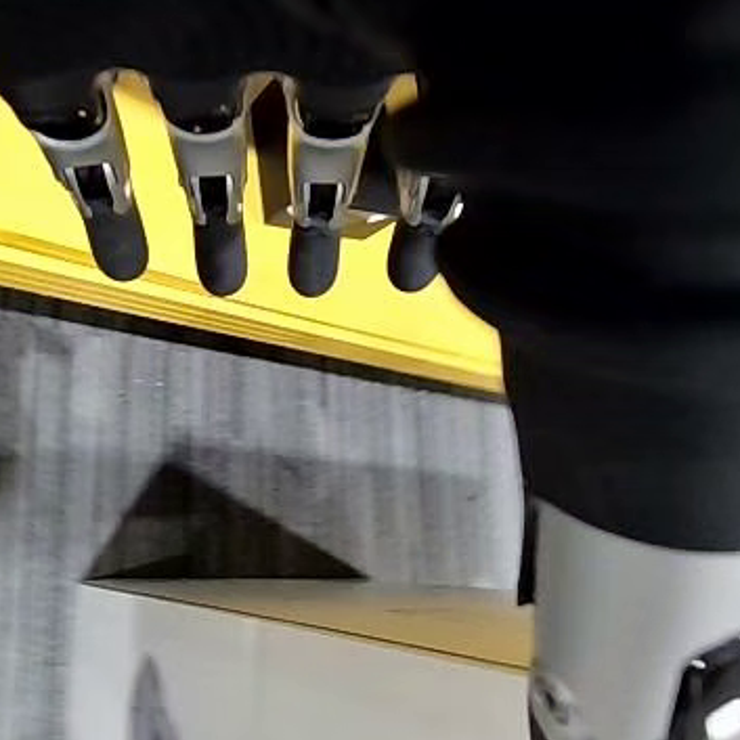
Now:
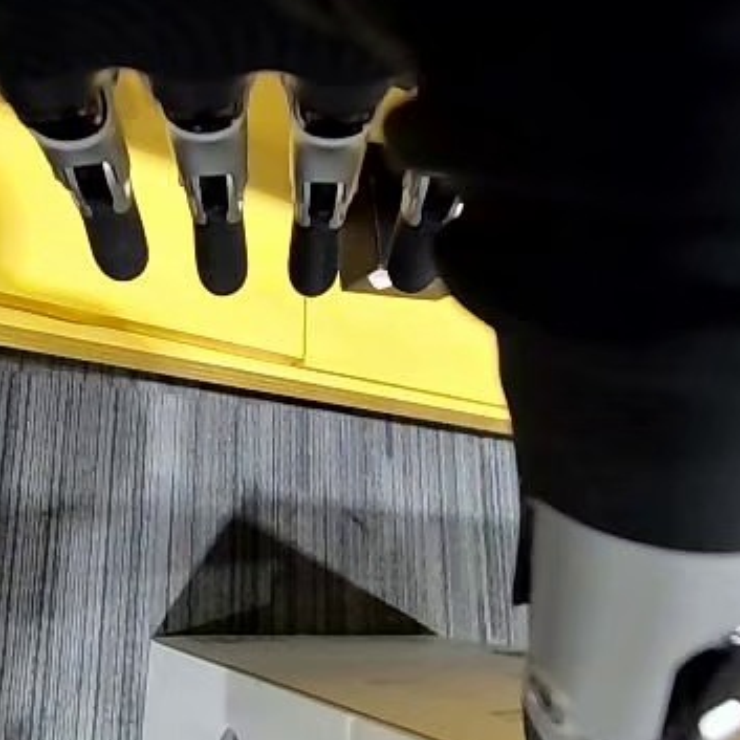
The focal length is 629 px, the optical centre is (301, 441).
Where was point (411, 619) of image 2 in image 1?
[344, 564]
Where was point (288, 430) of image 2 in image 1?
[221, 377]
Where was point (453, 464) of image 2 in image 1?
[389, 413]
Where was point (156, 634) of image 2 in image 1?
[83, 577]
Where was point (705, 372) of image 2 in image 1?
on the gripper
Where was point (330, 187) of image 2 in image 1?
on the gripper
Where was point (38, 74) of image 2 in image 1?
on the gripper
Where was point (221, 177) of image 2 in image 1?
on the gripper
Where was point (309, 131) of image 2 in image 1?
on the gripper
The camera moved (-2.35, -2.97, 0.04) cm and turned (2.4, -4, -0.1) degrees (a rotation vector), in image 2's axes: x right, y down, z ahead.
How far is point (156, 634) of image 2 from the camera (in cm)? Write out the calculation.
Match in image 1: (83, 577)
Lens distortion: small
Without the rotation = (83, 577) rotated by (-2.4, 4, 0.1) degrees = (129, 601)
Parallax in y = 601 - 634 = -33 px
Pixels from centre = 601 - 441 = 160 px
Depth = (focal length × move down - pixels from centre × move ahead) / parallax = (629 × (-2.97) - 160 × 0.04) / (-33) = (-1868.13 - 6.4) / (-33) = -1874.53 / (-33) = 56.8 cm
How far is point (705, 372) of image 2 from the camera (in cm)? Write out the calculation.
Match in image 1: it moves with the camera, so can't triangulate
Estimated depth ≈ 4.6 cm
